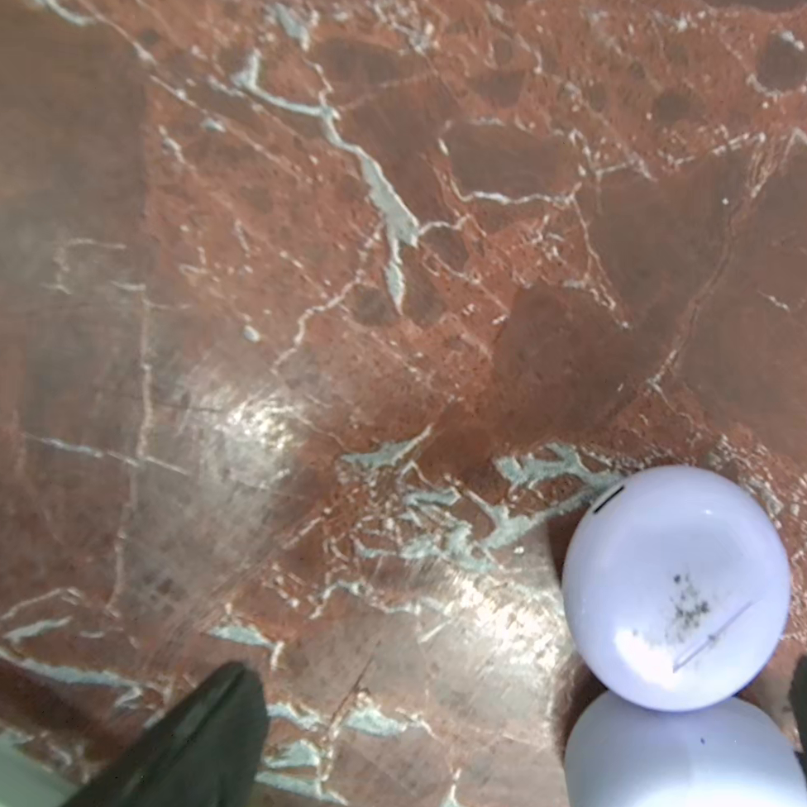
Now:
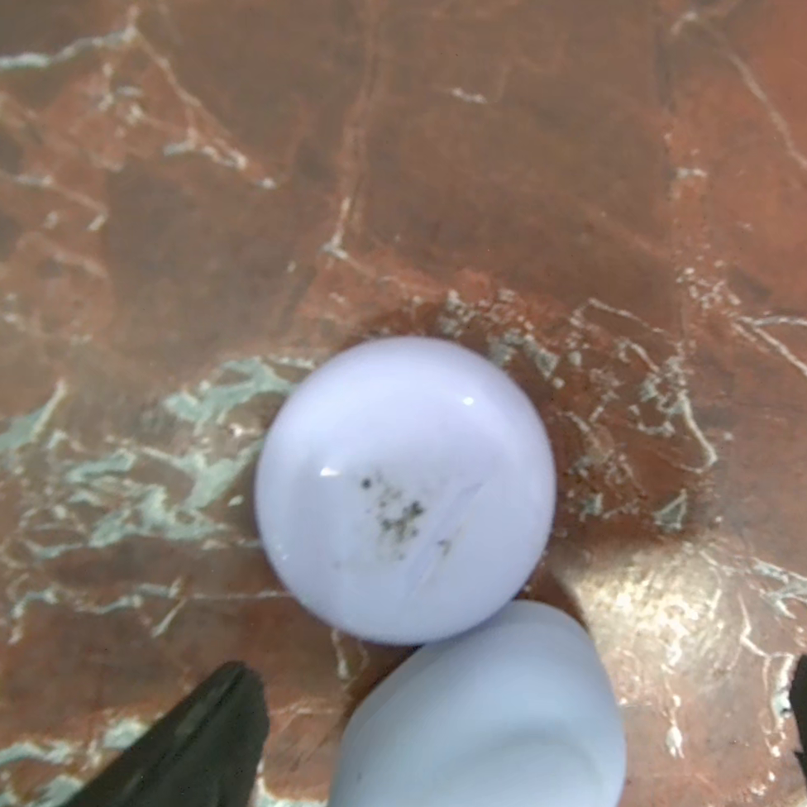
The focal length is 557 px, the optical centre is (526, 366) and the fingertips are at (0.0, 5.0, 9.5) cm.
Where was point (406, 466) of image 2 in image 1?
[707, 574]
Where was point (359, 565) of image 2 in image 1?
[651, 638]
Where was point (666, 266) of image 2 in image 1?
out of view
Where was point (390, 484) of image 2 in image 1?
[692, 584]
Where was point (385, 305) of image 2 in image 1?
[675, 433]
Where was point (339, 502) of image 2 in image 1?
[653, 586]
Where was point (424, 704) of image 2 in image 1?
[653, 759]
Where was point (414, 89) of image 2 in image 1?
[744, 289]
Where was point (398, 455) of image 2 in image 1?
[704, 564]
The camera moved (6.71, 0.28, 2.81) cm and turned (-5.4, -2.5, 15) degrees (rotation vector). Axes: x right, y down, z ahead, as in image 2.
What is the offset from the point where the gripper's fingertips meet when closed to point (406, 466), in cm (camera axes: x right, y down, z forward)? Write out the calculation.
In image 1: (707, 574)
Lens distortion: small
With the camera's turn undone = (707, 574) rotated by (5.4, 2.5, -15) degrees = (770, 464)
Disparity in x = 770 - 406 = 364 px
Pixels from centre = 770 - 526 = 244 px
Depth = (focal length × move right - pixels from centre × move ahead) / disparity = (557 × 6.71 - 244 × 2.81) / 364 = (3737.47 - 685.64) / 364 = 3051.83 / 364 = 8.4 cm
Right of the camera = (x - centre x) × depth / focal length = (406 - 526) × 8.4 / 557 = -1.8 cm
Down from the camera = (y - centre y) × depth / focal length = (466 - 366) × 8.4 / 557 = 1.5 cm
Offset = (right, down, depth) - fingertips = (-1.8, 1.5, 8.4) - (0.0, 5.0, 9.5) = (-1.8, -3.5, -1.1) cm
If I closed now, would that point be between the fingertips? no
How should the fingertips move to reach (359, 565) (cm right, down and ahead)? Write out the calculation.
In image 1: (651, 638)
Lens distortion: small
With the camera's turn undone = (651, 638) rotated by (5.4, 2.5, -15) degrees = (730, 536)
Disparity in x = 730 - 359 = 371 px
Pixels from centre = 730 - 526 = 204 px
Depth = (focal length × move right - pixels from centre × move ahead) / disparity = (557 × 6.71 - 204 × 2.81) / 371 = (3737.47 - 573.24) / 371 = 3164.23 / 371 = 8.5 cm
Right of the camera ≈ -2.6 cm
Down from the camera ≈ 2.9 cm
Offset = (right, down, depth) - fingertips = (-2.6, 2.9, 8.5) - (0.0, 5.0, 9.5) = (-2.6, -2.1, -1.0) cm
If I closed now, would that point be between the fingertips? no
